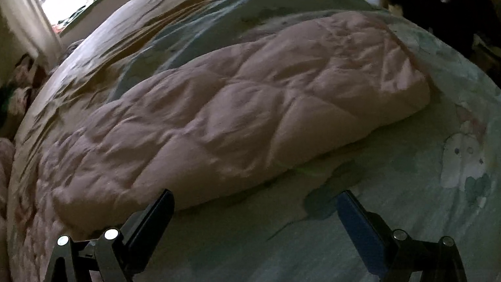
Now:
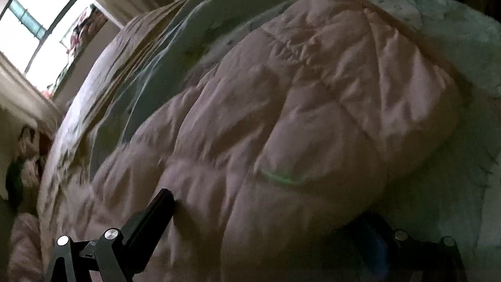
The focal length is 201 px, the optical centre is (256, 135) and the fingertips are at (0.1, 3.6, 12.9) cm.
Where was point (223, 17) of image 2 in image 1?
[279, 4]
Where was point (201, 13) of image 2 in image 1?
out of view
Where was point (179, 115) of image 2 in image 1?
[244, 54]
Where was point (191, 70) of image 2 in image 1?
[245, 33]
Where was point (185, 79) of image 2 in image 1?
[240, 37]
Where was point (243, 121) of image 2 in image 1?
[303, 63]
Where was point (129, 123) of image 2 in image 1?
[177, 57]
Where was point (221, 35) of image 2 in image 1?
[275, 16]
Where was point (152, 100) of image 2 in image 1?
[205, 44]
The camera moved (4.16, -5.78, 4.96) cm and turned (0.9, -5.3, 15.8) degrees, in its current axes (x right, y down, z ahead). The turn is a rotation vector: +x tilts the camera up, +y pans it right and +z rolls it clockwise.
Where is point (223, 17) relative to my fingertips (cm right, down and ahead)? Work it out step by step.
Match in image 1: (279, 4)
Lens distortion: too large to triangulate
Depth by eye: about 20.3 cm
Right of the camera: about -3.9 cm
Down from the camera: about -13.6 cm
Offset = (right, down, depth) - fingertips = (-3.9, -13.6, 20.3) - (0.1, 3.6, 12.9) = (-4.0, -17.2, 7.4) cm
If I closed now, would that point be between the fingertips? no
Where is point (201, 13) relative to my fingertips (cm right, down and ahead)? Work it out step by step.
Match in image 1: out of view, so can't triangulate
Depth by eye: about 21.3 cm
Right of the camera: about -6.9 cm
Down from the camera: about -15.3 cm
Offset = (right, down, depth) - fingertips = (-6.9, -15.3, 21.3) - (0.1, 3.6, 12.9) = (-7.0, -18.9, 8.4) cm
If I closed now, would that point be between the fingertips? no
